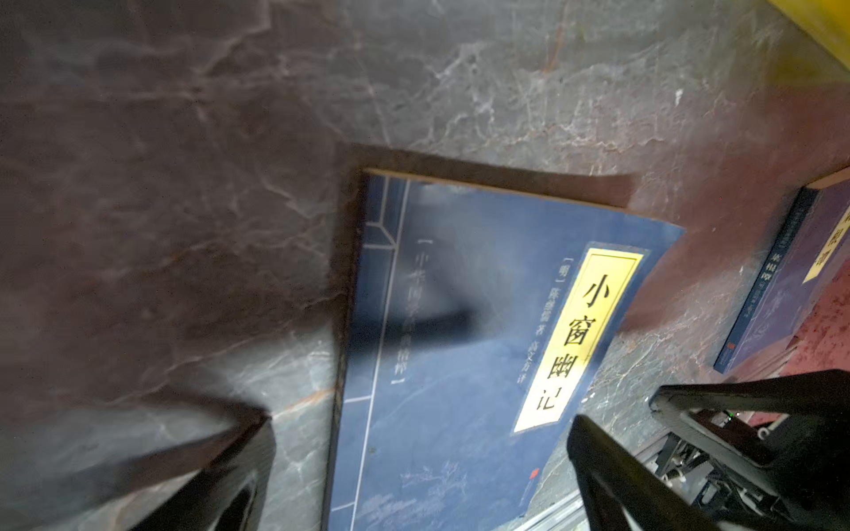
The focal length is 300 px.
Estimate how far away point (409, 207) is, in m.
0.08
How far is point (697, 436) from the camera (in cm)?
15.1
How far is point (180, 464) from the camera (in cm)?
8.8
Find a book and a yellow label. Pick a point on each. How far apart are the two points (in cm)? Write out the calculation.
Book: at (497, 282), depth ≈ 10.1 cm
Yellow label: at (606, 271), depth ≈ 12.1 cm
Gap across the image ≈ 4.9 cm
Depth gap = 12.1 - 10.1 = 2.0 cm
Distance = √(gap across the image² + depth gap²) = √(4.9² + 2.0²) = 5.3 cm
